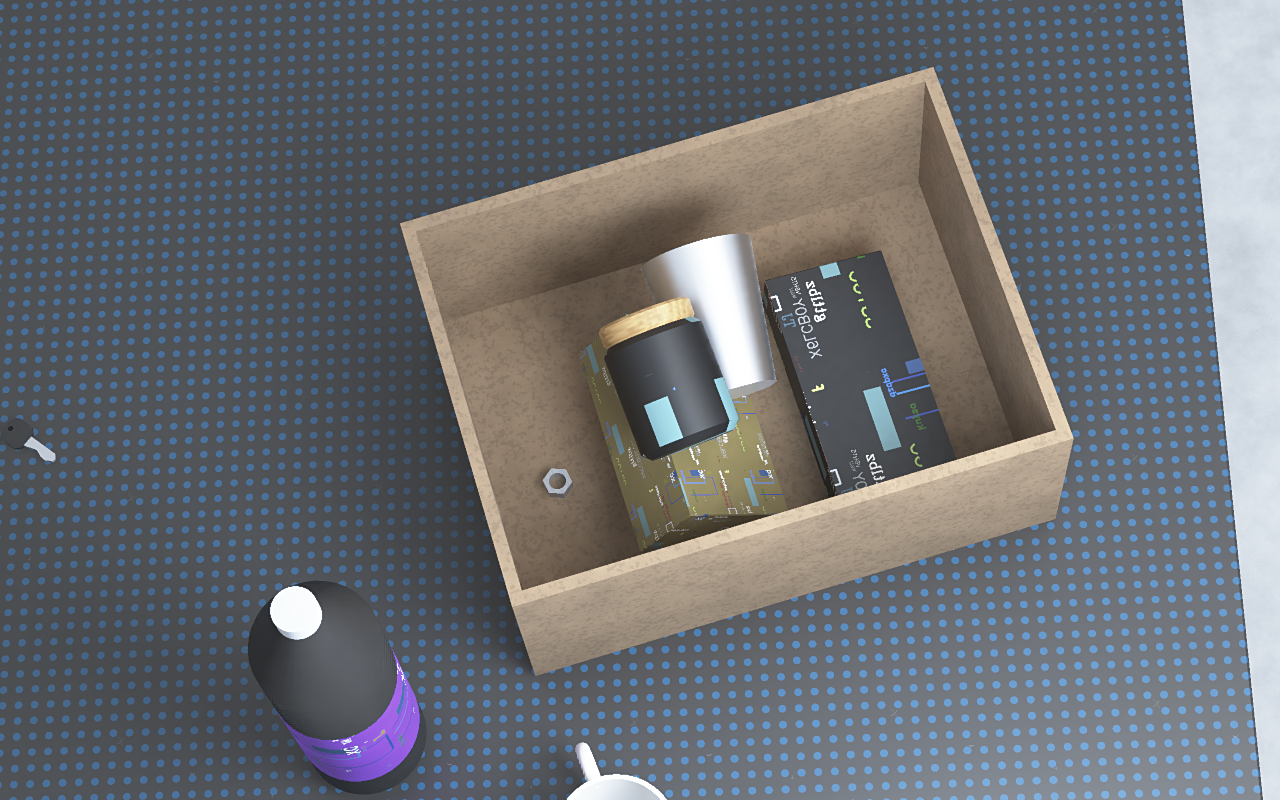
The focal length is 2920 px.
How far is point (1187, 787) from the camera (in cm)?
207.5
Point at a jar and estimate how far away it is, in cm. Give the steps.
Position in the image: (667, 378)
Edges: (641, 310), (693, 446)
Size in the image = √((693 − 641)² + (446 − 310)²) = 146 px
Real size ≈ 10.0 cm
Distance = focal length × real size / size in the image = 2920 × 10.0 / 146 = 200.0 cm
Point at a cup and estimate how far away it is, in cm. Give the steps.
Position in the image: (721, 304)
Edges: (693, 243), (732, 398)
Size in the image = √((732 − 693)² + (398 − 243)²) = 160 px
Real size ≈ 11.4 cm
Distance = focal length × real size / size in the image = 2920 × 11.4 / 160 = 208.1 cm
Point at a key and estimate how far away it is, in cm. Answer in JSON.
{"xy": [25, 439], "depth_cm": 222.1}
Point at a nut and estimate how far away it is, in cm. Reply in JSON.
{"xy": [554, 475], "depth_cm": 217.9}
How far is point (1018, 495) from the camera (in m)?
2.08
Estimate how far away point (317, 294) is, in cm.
225.5
